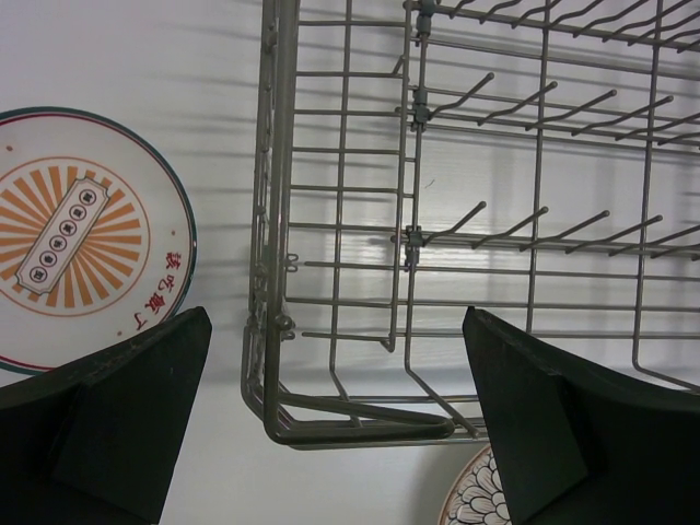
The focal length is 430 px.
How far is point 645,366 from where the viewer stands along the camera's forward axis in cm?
42.5

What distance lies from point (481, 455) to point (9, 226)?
0.423 metres

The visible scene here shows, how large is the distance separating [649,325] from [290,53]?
1.460ft

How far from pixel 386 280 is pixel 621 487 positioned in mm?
304

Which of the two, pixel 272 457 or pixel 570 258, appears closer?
pixel 272 457

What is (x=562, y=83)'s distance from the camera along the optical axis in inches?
15.41

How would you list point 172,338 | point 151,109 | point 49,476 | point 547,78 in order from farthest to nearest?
point 547,78, point 151,109, point 172,338, point 49,476

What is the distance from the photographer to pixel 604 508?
71 mm

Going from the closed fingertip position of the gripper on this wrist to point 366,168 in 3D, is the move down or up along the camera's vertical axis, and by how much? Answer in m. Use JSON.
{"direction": "up", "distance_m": 0.098}

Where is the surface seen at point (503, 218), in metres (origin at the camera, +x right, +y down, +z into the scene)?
(0.135, -0.040, 0.388)

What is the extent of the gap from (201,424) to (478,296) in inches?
10.31

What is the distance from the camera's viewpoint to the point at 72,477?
7.6 cm

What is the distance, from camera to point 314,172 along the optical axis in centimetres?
35.7

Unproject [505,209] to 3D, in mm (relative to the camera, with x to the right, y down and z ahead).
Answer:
(137, -48, 388)

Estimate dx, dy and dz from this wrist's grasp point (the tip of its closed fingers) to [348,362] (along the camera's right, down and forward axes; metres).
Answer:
(0.001, 0.069, 0.224)

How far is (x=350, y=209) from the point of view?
14.25 inches

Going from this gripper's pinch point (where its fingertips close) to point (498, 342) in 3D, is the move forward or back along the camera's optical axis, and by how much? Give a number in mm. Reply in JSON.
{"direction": "back", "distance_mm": 36}

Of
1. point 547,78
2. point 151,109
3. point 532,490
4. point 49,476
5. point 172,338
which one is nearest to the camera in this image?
point 49,476

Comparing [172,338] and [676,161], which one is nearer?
[172,338]

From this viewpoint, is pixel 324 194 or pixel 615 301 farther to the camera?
pixel 615 301

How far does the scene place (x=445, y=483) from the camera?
15.43 inches

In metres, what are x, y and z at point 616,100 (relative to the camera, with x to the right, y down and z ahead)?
(0.248, -0.154, 0.401)

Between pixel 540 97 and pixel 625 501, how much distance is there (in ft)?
1.275

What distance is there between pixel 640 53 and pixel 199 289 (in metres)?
0.457

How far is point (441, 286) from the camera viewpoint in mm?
379

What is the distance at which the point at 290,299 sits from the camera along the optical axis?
347mm

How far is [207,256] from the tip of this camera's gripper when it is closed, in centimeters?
23.2
